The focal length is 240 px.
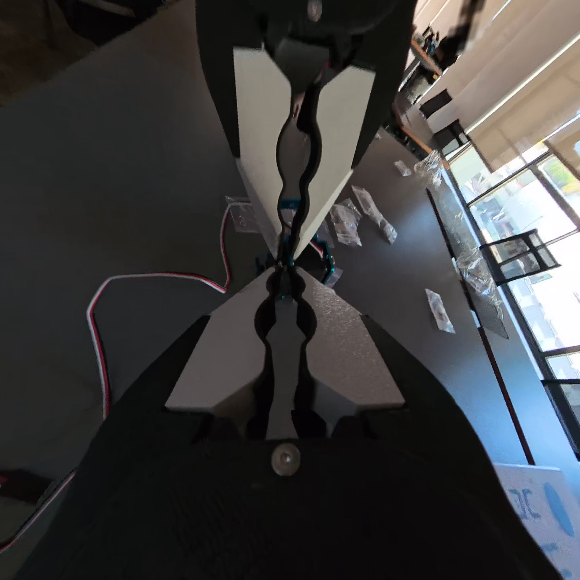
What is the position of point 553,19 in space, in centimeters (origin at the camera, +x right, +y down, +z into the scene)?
(374.0, -383.4, 344.9)

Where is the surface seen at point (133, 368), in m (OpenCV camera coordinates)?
(-0.086, 0.043, 0.134)

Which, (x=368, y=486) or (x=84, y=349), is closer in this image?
(x=368, y=486)

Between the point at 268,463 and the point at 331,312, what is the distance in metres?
0.058

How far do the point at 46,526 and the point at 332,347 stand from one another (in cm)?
13.4

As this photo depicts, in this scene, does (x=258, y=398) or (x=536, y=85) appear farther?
(x=536, y=85)

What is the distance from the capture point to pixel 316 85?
116 millimetres

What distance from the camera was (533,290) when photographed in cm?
289.7

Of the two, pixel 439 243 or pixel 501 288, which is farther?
pixel 501 288

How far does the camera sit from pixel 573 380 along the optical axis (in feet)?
5.230

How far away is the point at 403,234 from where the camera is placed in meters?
0.407

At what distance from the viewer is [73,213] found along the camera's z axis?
0.500ft

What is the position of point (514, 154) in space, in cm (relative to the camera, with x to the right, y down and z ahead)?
(321.7, -193.9, 349.1)

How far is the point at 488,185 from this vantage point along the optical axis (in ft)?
12.568

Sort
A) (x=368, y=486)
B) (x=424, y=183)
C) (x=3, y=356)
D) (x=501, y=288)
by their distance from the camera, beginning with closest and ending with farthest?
(x=368, y=486) → (x=3, y=356) → (x=424, y=183) → (x=501, y=288)

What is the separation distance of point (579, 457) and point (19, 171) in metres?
2.543

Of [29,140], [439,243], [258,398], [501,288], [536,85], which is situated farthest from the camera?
[536,85]

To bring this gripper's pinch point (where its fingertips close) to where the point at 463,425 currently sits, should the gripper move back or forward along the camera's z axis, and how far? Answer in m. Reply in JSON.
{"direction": "back", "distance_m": 0.093}

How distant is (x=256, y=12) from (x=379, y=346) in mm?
136

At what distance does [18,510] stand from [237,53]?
20.2 centimetres

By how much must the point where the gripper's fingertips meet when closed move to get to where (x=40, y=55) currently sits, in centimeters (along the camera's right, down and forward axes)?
(-141.1, -131.2, 122.4)

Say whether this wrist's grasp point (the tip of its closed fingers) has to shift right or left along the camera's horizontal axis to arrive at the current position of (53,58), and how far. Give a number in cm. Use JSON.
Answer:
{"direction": "left", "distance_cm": 137.4}

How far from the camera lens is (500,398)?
1.095ft

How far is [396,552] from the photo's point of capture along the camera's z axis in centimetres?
3.9

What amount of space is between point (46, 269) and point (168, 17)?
390mm

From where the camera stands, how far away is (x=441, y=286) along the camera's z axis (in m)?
0.396

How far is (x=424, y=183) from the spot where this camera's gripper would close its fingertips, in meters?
0.631
